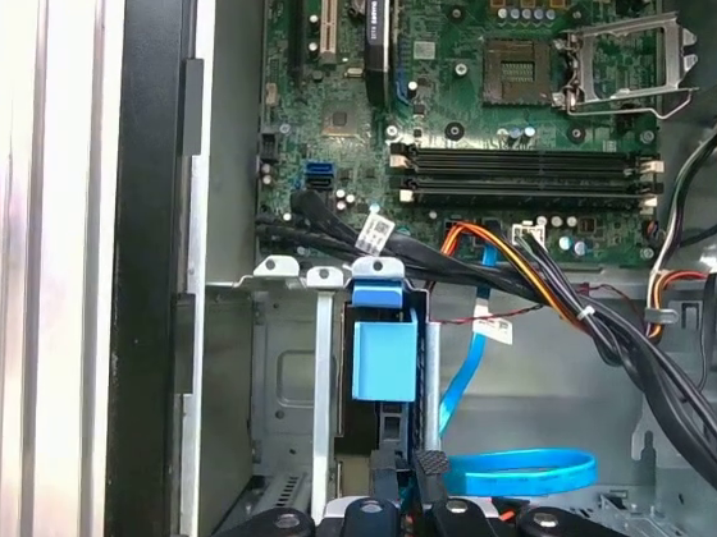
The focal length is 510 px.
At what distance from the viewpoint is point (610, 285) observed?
0.31 meters

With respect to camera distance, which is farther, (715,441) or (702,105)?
(702,105)

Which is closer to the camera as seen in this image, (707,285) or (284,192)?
(707,285)

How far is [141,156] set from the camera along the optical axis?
0.523 ft

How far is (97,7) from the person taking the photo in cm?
35.0

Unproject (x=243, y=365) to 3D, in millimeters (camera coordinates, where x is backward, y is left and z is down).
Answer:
(-302, 68, 57)

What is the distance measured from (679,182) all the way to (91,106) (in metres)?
0.38

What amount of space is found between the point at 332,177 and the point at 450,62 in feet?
0.34

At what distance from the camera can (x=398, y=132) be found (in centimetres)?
31.4

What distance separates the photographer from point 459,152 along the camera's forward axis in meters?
0.30

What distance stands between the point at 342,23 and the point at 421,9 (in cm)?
5.1

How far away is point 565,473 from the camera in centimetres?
16.8

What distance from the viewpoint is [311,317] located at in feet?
1.07

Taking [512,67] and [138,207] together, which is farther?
[512,67]

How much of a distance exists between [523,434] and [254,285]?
8.71 inches

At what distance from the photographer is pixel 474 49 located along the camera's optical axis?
31.5cm

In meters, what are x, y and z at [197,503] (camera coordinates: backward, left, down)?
(-0.160, 0.051, 0.075)
